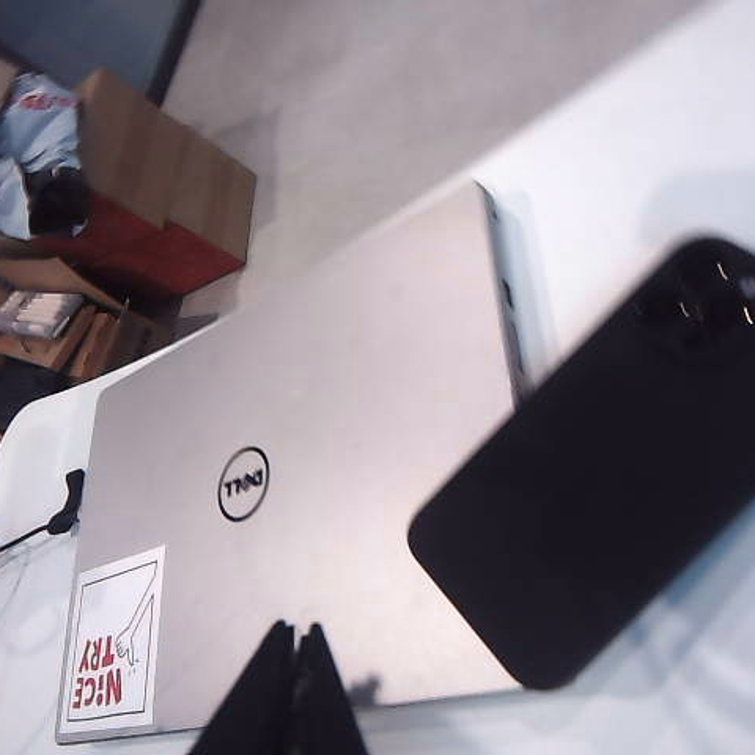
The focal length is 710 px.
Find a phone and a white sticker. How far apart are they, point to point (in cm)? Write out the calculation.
Phone: at (727, 360), depth ≈ 24.1 cm
White sticker: at (109, 688), depth ≈ 39.6 cm
Offset in the image plane ≈ 31.7 cm
Depth offset = 39.6 − 24.1 = 15.5 cm
Distance = √(offset in the image plane² + depth offset²) = √(31.7² + 15.5²) = 35.3 cm
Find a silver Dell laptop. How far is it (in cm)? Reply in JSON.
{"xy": [266, 460], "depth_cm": 37.2}
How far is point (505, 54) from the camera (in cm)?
142.3
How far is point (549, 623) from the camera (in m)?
0.238
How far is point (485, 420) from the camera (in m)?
0.291
